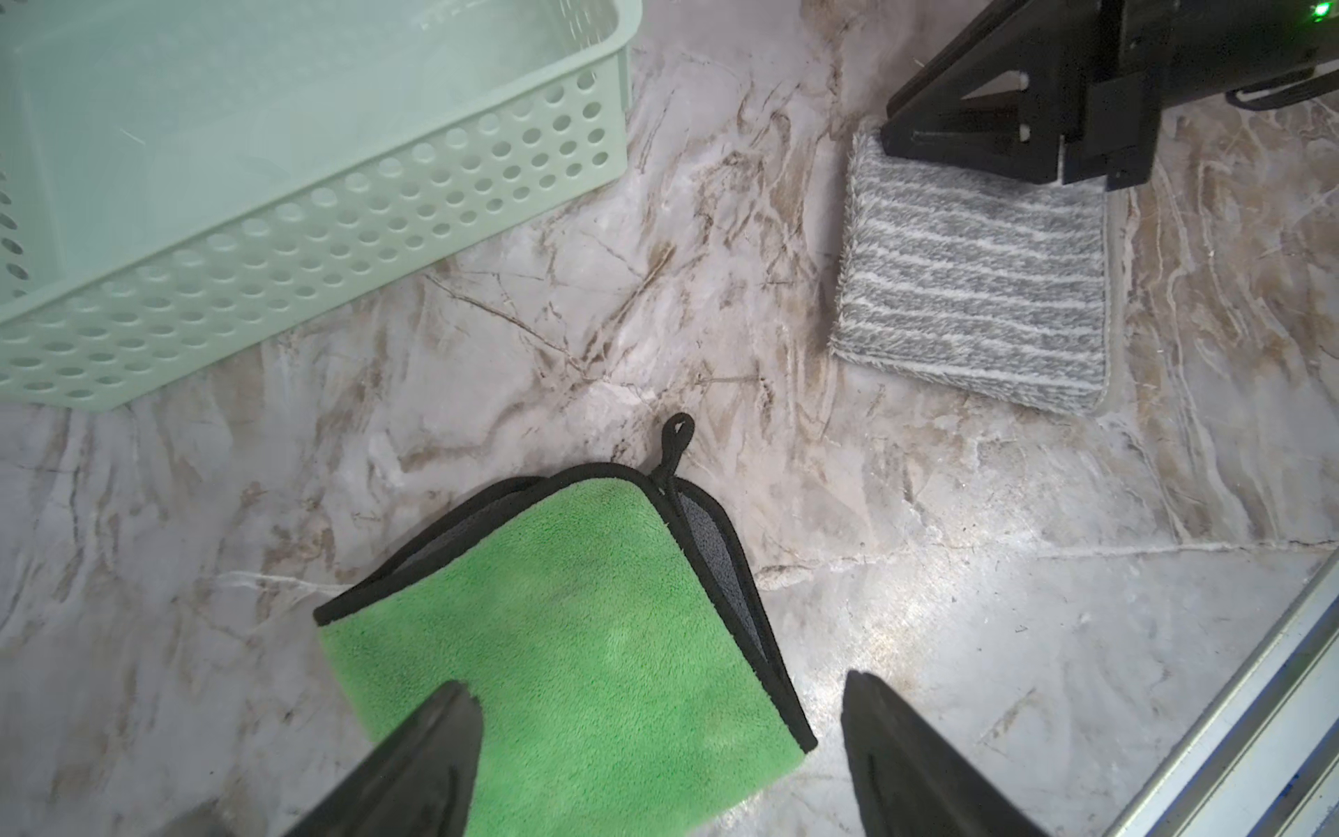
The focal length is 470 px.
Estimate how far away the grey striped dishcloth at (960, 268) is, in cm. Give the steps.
Real size ≈ 13.6 cm
Edges: (844, 240), (1111, 305)
Size in the image = √((1111 - 844)² + (305 - 240)²) = 275 px
Distance = focal length × real size / size in the image = 470 × 13.6 / 275 = 23.2 cm
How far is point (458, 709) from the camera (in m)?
0.086
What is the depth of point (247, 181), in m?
0.263
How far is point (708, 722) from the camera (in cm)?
19.8
